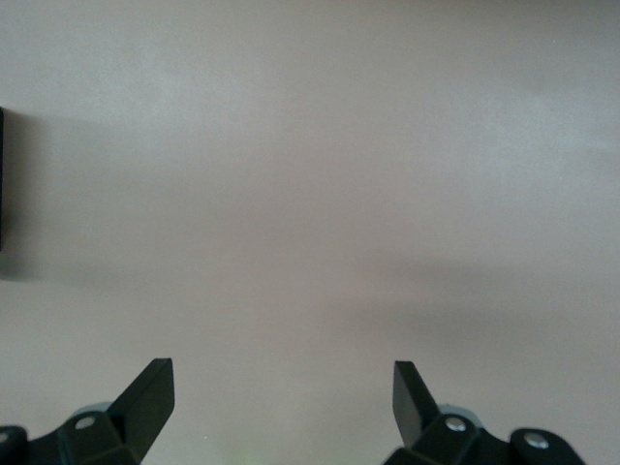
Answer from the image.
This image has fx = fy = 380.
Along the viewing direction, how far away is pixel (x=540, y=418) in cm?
63.8 cm

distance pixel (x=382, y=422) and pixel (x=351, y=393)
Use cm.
7.8 cm

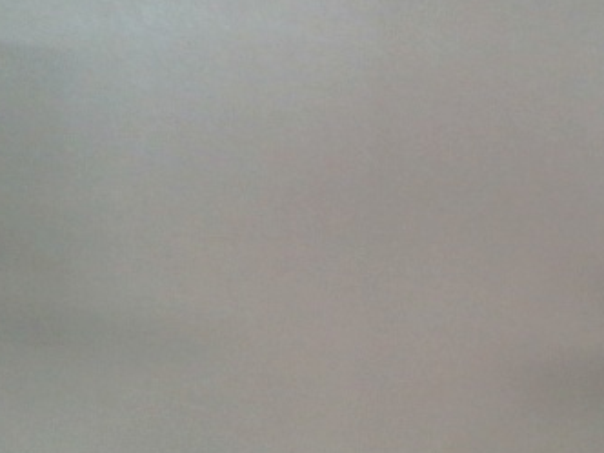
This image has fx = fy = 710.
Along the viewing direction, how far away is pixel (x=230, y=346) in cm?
61.4 cm

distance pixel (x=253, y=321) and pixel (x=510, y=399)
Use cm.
22.5 cm

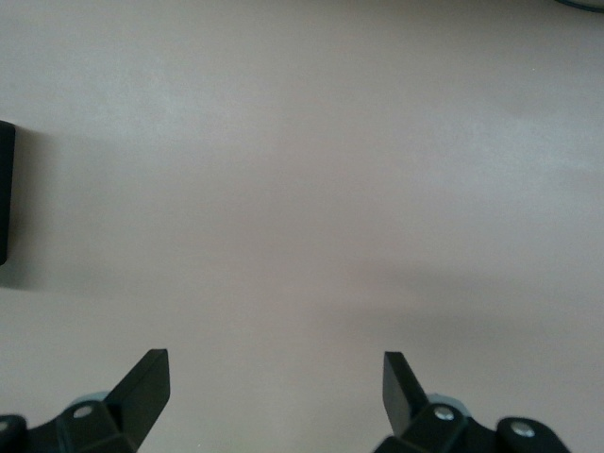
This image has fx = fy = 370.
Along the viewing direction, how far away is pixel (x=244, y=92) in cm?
54.6 cm

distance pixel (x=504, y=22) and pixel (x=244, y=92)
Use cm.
40.0 cm

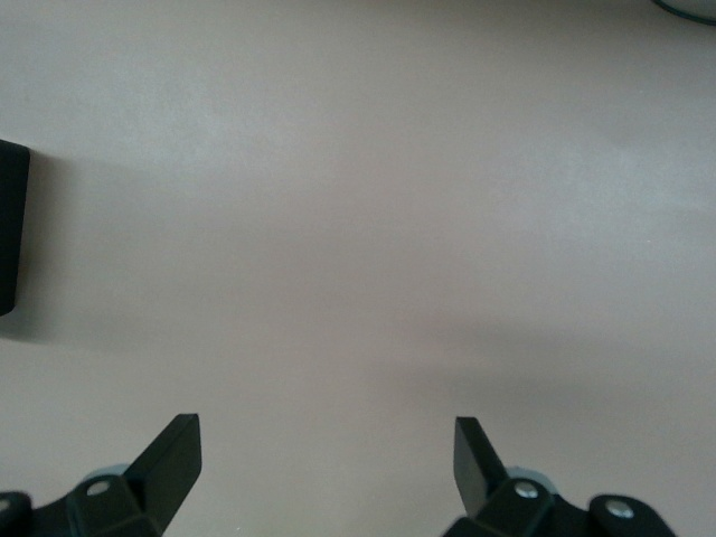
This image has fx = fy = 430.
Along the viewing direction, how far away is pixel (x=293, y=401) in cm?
60.4 cm

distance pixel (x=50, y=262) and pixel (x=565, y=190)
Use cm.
68.9 cm

